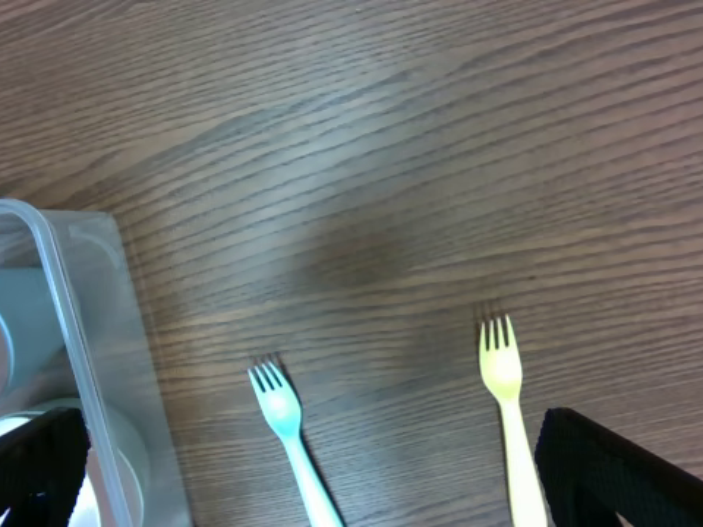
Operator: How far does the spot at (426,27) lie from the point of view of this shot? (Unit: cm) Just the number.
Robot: 28.5
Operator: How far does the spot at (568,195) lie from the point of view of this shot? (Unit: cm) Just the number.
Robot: 30.4
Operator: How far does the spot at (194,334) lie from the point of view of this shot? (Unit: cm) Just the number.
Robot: 31.1
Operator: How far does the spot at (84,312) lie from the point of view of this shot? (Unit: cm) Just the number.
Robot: 21.8
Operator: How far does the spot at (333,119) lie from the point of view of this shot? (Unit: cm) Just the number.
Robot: 29.2
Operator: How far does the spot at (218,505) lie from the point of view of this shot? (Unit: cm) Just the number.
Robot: 33.2
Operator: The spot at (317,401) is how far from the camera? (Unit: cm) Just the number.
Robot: 32.1
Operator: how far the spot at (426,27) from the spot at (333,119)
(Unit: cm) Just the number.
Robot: 7.6
